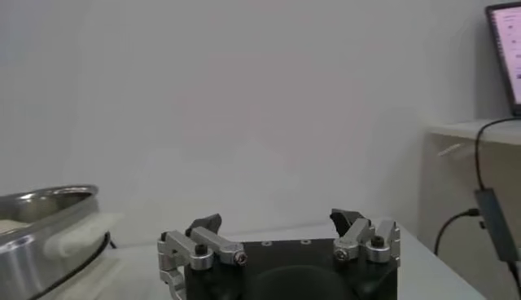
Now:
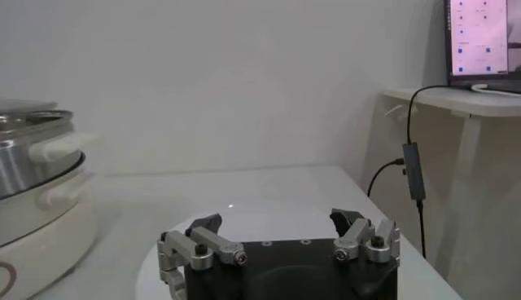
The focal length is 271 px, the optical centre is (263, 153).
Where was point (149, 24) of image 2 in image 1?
[177, 86]
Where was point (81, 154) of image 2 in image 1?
[105, 237]
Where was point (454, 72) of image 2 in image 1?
[518, 101]
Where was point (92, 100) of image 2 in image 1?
[122, 166]
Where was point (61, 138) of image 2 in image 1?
[84, 224]
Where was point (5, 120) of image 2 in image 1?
[31, 199]
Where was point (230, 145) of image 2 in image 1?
[266, 202]
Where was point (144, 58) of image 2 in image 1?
[173, 120]
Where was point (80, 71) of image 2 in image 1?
[111, 138]
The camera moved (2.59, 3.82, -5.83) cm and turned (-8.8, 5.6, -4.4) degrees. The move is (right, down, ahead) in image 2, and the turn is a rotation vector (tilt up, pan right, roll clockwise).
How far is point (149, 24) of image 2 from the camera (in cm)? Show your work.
In image 1: (177, 86)
Lens distortion: small
Corrected for the turn = (177, 86) rotated by (8.8, -5.6, 4.4) degrees = (149, 28)
Shift in y = 28 - 24 = 4 px, too small to triangulate
Estimated depth ≈ 63.6 cm
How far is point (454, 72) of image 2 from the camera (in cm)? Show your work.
In image 1: (518, 101)
Lens distortion: small
Corrected for the turn = (518, 101) rotated by (8.8, -5.6, 4.4) degrees = (484, 81)
Shift in x = 484 - 454 = 30 px
Pixels from centre = 484 - 263 = 221 px
Depth = (focal length * move right - pixels from centre * move ahead) / shift = (271 * 2.59 - 221 * (-5.83)) / 30 = (701.89 - (-1288.43)) / 30 = 1990.32 / 30 = 66.3 cm
